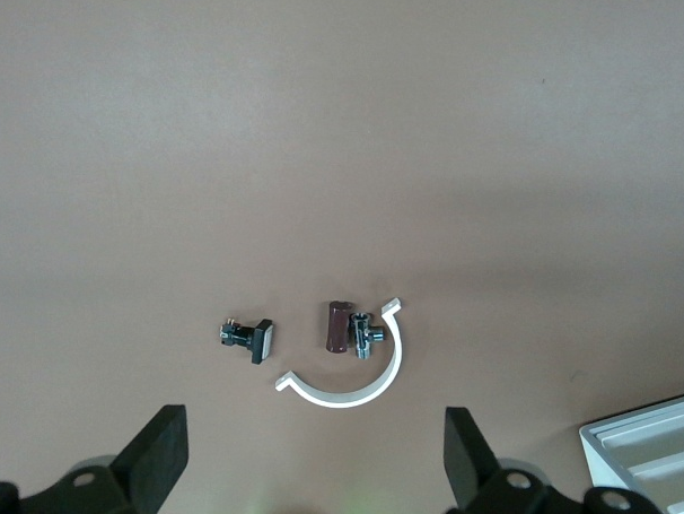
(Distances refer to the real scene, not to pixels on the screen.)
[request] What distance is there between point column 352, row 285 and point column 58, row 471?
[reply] About 52.0 cm, straight-line.
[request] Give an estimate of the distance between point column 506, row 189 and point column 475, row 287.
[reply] The distance is about 12.7 cm.
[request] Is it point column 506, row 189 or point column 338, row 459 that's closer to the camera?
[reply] Going with point column 506, row 189.
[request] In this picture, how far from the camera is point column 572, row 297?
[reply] About 56.0 cm.
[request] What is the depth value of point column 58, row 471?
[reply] Close to 63.3 cm.
